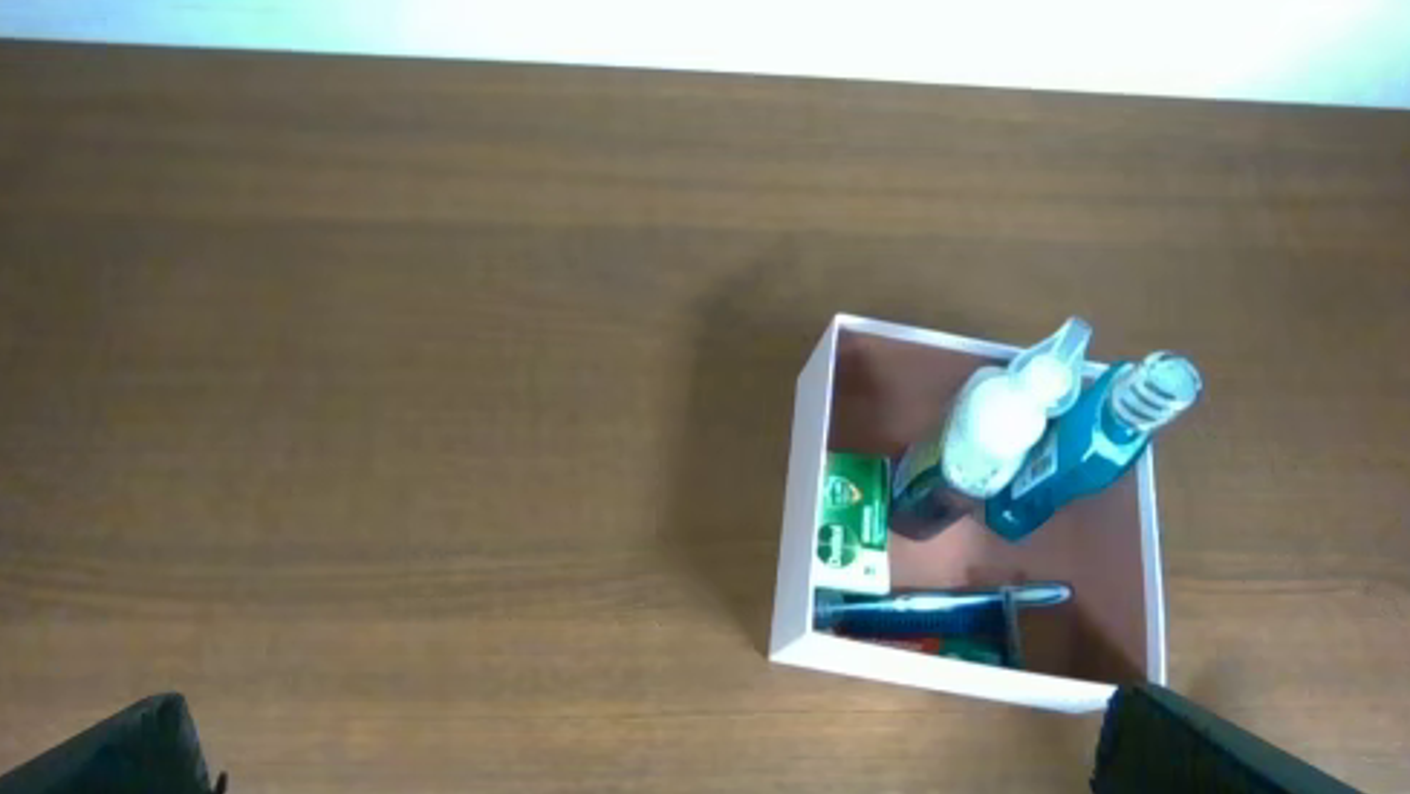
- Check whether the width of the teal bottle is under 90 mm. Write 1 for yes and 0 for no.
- 1
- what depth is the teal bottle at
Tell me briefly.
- I'd estimate 486 mm.
